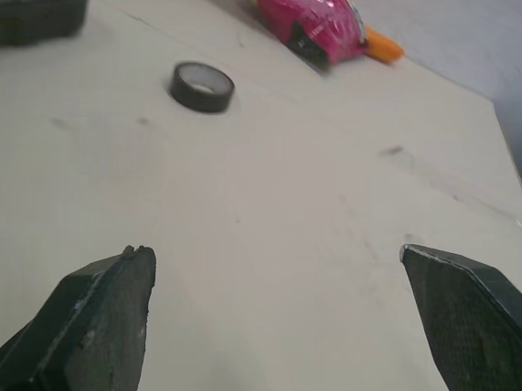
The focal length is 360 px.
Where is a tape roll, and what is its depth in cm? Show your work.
Pixel: (203, 85)
Opposite edges: (171, 77), (231, 97)
Apparent span = √((231 − 171)² + (97 − 77)²) = 63 px
Physical span ≈ 4.9 cm
Distance from the camera = focal length × physical span / apparent span = 360 × 4.9 / 63 = 28.0 cm
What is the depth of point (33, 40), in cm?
26.3
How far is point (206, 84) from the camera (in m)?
0.305
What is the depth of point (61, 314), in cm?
6.1
